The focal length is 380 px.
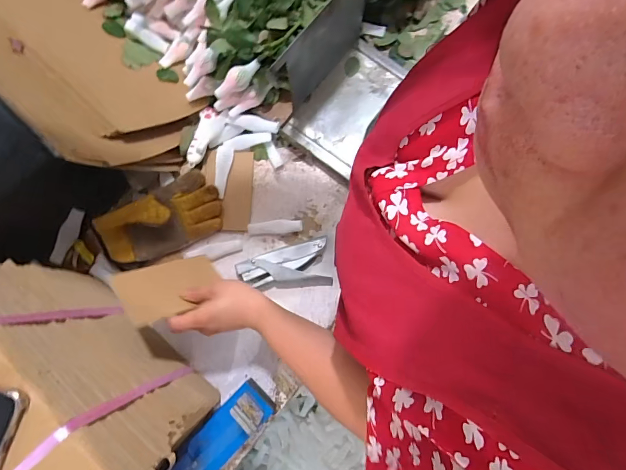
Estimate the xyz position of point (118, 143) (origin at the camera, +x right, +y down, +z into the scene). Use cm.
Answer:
(-28.3, -13.3, 55.6)

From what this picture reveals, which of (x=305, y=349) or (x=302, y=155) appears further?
(x=302, y=155)

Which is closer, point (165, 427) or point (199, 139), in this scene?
point (165, 427)

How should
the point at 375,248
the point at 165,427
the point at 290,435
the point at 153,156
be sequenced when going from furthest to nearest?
the point at 290,435 > the point at 153,156 > the point at 165,427 > the point at 375,248

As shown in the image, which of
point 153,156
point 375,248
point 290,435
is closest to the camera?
point 375,248

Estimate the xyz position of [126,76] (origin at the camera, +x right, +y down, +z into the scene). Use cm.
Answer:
(-31.1, -26.4, 63.7)

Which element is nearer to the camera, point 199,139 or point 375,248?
point 375,248

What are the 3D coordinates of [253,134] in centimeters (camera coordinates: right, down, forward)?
(-10.0, -17.0, 64.4)

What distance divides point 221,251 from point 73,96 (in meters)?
0.310

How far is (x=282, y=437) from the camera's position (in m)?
1.112

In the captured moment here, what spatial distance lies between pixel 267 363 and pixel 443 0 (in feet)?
2.317

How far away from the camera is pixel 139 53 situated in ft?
2.208

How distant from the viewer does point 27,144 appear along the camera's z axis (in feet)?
1.524

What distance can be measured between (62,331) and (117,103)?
351 millimetres

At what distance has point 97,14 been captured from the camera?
2.259ft

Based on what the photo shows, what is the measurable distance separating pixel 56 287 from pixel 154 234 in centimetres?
15.6

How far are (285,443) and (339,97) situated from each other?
96.9 cm

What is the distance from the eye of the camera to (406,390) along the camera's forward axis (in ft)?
0.843

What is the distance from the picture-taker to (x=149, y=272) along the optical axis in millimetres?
496

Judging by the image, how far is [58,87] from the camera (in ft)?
1.797

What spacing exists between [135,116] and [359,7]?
0.421 m

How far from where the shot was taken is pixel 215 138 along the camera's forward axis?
656 mm

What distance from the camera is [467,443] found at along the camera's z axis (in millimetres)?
211
